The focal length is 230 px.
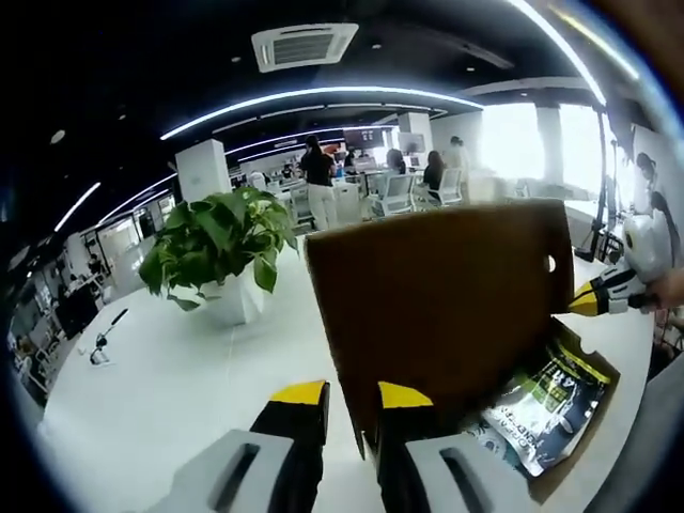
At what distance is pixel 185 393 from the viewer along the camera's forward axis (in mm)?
288

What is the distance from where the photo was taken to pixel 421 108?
4.215 meters

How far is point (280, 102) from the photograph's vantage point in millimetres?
3260

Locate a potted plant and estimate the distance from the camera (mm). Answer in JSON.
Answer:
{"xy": [214, 257], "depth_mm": 337}

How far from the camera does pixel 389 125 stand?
16.897 ft

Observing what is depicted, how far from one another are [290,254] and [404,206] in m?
2.204

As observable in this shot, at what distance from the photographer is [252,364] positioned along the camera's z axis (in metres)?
0.355

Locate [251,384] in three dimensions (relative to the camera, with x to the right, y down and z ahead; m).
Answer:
(-0.167, 0.173, 0.316)

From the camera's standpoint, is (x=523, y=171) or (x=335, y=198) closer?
(x=335, y=198)

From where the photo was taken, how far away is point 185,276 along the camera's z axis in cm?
31.4

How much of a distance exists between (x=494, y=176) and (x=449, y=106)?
2.309 meters

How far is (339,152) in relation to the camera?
5.290 metres

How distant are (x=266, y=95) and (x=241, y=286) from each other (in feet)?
12.982

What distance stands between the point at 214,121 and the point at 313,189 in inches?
127.25

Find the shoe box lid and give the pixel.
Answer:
(438, 310)

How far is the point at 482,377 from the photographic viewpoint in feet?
0.630

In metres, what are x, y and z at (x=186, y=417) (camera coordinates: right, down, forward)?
(-0.277, 0.230, 0.244)

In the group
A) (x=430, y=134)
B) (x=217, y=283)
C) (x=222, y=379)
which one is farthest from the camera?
(x=430, y=134)

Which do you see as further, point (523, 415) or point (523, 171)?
point (523, 171)
